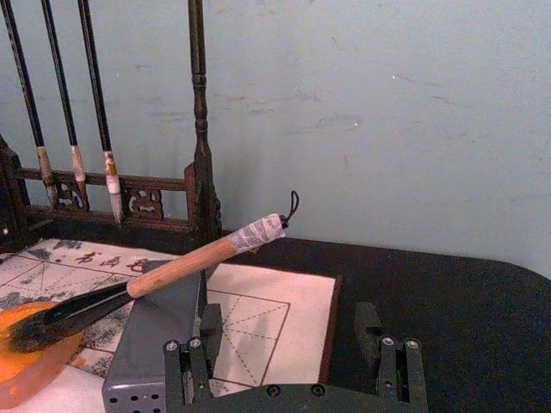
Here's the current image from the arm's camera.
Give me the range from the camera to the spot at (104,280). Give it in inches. 14.4
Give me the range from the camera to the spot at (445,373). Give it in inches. 9.9
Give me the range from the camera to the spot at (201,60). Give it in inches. 11.9
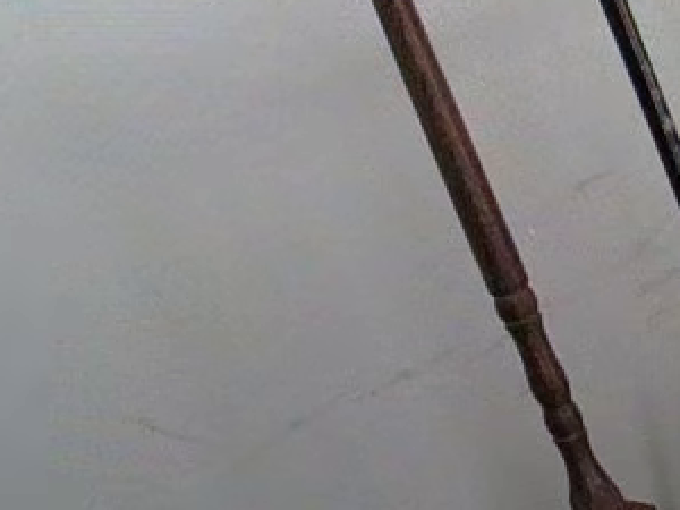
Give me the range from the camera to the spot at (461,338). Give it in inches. 14.9
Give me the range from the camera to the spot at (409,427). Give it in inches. 14.8
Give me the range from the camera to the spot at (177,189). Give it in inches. 13.9
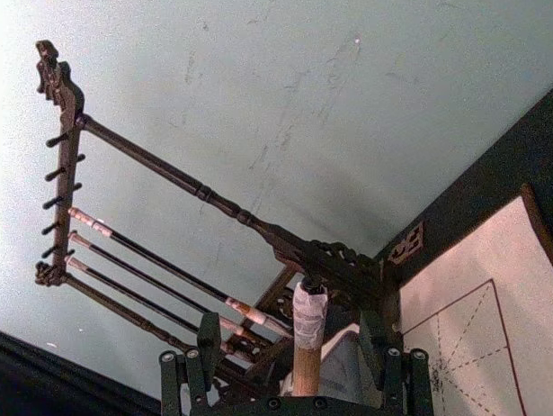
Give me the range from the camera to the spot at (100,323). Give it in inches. 30.5
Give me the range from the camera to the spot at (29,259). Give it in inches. 27.1
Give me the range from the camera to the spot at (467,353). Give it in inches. 8.6
